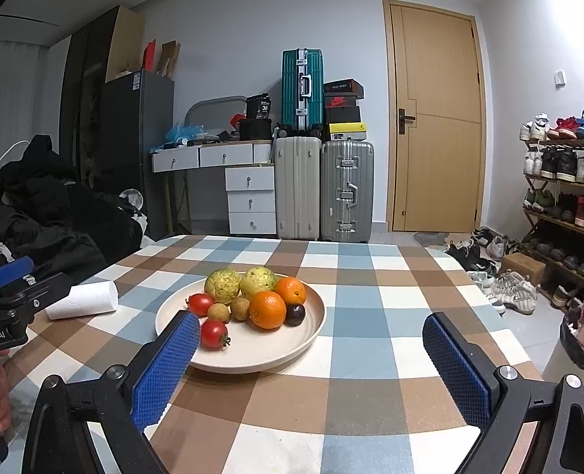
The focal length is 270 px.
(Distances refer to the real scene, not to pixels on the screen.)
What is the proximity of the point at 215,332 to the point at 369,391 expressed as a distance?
155 millimetres

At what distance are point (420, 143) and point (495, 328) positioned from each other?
2103 millimetres

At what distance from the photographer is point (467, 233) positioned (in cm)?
210.0

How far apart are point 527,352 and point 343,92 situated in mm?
1861

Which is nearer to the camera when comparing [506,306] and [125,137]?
[506,306]

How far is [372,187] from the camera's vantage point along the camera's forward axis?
66.14 inches

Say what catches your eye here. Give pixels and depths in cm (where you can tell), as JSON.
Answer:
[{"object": "fruits", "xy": [254, 298], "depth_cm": 28.8}, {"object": "tomato", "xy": [214, 334], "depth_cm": 24.9}, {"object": "table", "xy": [343, 376], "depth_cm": 22.1}, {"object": "checked counter", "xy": [356, 318], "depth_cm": 31.1}, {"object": "cream plate", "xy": [299, 339]}, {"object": "paper roll", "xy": [83, 299], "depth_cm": 28.4}]

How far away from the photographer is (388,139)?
201.0 cm

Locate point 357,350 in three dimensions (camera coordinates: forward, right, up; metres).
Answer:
(0.254, 0.066, -0.117)

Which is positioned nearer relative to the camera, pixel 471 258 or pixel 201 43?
pixel 471 258

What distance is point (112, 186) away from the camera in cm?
191.6

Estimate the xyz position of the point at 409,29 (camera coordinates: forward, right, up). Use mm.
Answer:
(1661, 967, 1813)

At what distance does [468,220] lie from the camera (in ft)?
6.854

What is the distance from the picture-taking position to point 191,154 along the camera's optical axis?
1.766 metres

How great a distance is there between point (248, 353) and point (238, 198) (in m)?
1.660

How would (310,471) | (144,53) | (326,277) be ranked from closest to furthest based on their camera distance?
(310,471) → (326,277) → (144,53)

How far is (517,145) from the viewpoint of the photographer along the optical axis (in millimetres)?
1444

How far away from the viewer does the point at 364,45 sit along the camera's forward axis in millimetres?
1788
